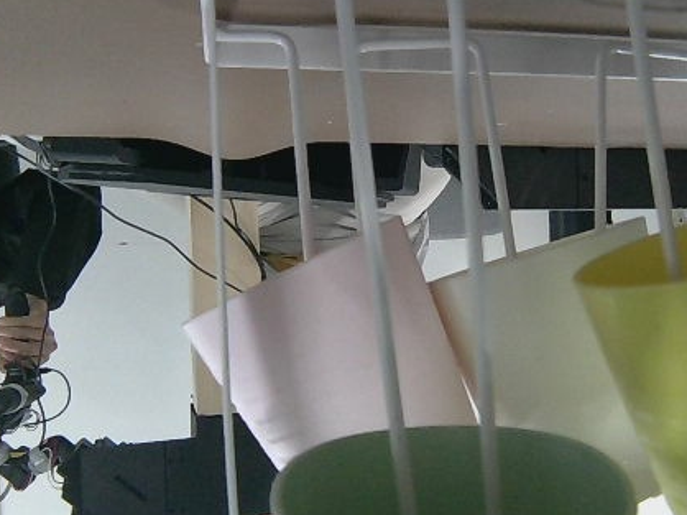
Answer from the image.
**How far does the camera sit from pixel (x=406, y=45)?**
around 9.5 inches

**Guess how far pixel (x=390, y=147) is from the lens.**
around 21.9 inches

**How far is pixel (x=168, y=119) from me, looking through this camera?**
around 16.7 inches

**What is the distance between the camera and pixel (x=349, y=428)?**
around 8.6 inches

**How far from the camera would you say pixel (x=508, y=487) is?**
around 6.5 inches

